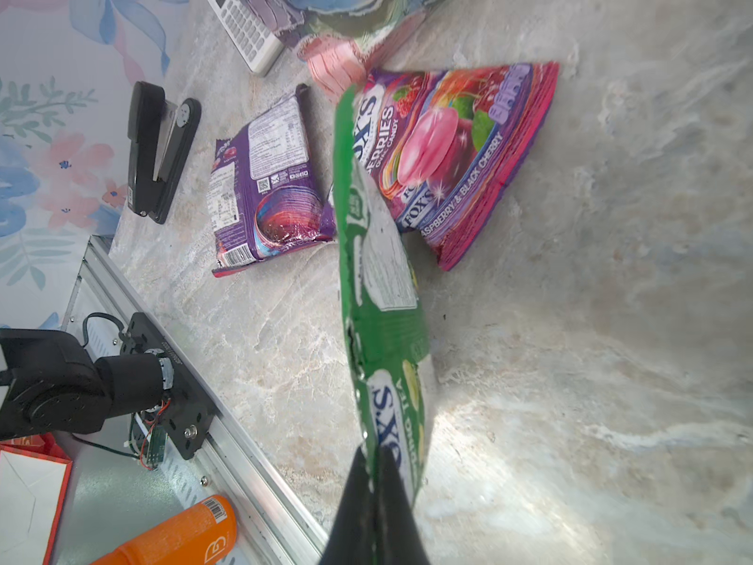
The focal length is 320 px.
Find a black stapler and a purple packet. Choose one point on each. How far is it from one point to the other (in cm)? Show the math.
Black stapler: pixel (162, 126), depth ≈ 38.9 cm
Purple packet: pixel (272, 216), depth ≈ 28.4 cm
Difference across the image ≈ 21.0 cm
Depth difference = 38.9 - 28.4 = 10.5 cm
Straight-line distance = √(difference across the image² + depth difference²) = √(21.0² + 10.5²) = 23.5 cm
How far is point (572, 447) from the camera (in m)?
0.190
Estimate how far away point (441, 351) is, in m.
0.233
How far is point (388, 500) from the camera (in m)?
0.069
